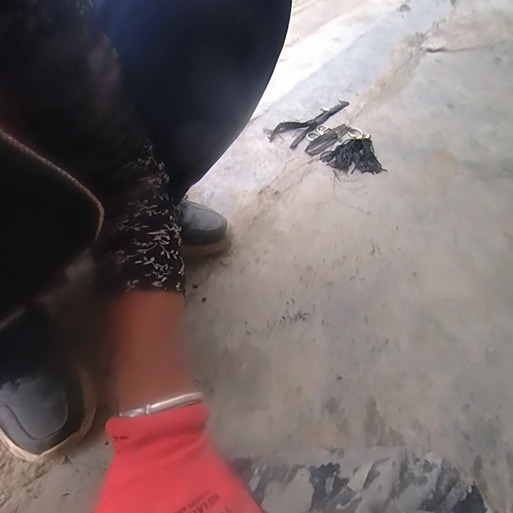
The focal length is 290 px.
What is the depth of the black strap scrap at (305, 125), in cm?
87.2
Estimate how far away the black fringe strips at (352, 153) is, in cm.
76.1
